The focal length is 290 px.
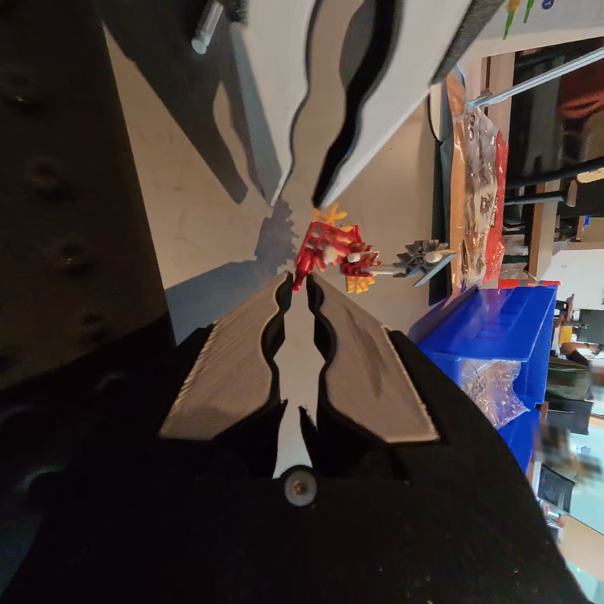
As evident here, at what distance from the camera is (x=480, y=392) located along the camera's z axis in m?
0.348

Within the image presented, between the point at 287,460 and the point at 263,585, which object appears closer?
the point at 263,585

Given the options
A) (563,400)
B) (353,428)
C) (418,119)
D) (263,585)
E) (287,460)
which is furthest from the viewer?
(563,400)

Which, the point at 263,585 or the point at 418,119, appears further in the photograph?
the point at 418,119

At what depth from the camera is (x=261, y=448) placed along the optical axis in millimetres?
170

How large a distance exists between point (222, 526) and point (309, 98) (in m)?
0.208

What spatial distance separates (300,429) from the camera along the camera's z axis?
0.652 ft

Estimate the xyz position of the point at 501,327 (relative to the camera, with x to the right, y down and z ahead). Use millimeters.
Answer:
(227, 29, 324)

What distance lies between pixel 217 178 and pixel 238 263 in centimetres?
4.2

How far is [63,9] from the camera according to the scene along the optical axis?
0.267 ft

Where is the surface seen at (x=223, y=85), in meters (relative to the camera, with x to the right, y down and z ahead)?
(-0.037, -0.103, 0.137)

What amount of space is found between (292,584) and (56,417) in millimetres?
88

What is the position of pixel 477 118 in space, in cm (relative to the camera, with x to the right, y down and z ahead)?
(23.5, -24.5, 38.4)

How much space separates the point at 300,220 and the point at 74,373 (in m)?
0.137

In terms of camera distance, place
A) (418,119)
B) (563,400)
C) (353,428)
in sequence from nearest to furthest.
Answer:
(353,428) < (418,119) < (563,400)

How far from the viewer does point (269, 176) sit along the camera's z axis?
0.120m

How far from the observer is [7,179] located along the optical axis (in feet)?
0.250

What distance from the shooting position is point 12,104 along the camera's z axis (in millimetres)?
75

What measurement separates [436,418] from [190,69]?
0.163 meters

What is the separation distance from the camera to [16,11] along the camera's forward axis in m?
0.074

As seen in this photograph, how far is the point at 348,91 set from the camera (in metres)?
0.111

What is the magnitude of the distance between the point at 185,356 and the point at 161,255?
0.196 ft
